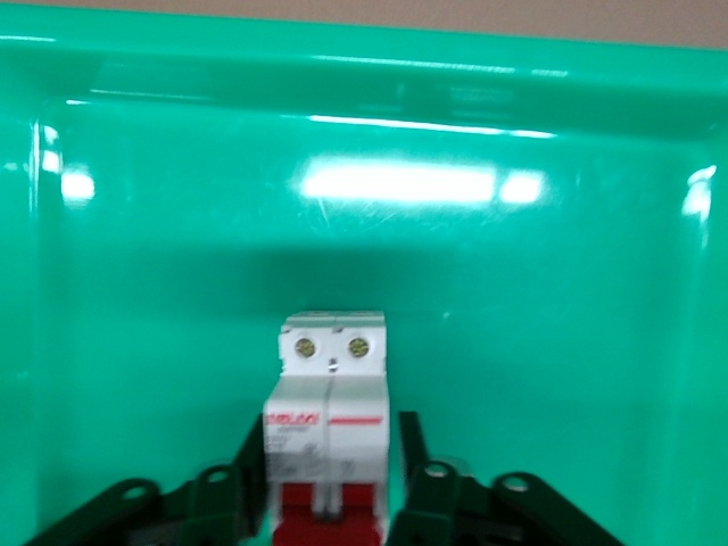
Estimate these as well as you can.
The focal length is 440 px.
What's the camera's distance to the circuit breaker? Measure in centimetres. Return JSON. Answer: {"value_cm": 12.5}
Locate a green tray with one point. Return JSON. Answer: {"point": [137, 284]}
